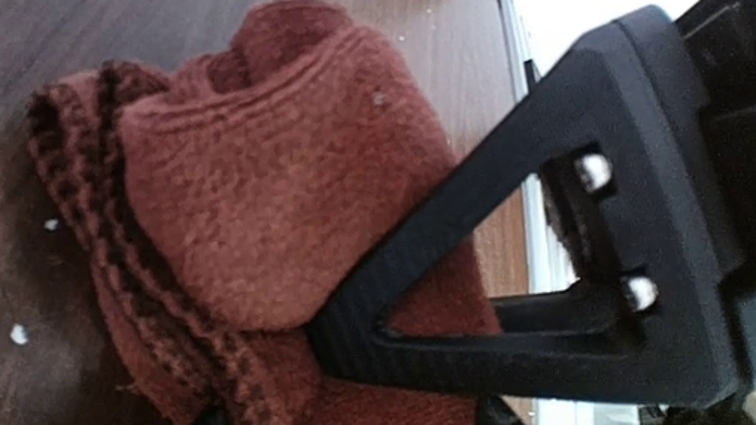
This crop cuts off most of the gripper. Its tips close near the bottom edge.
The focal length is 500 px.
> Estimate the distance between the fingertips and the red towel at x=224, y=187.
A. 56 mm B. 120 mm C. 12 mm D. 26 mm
A
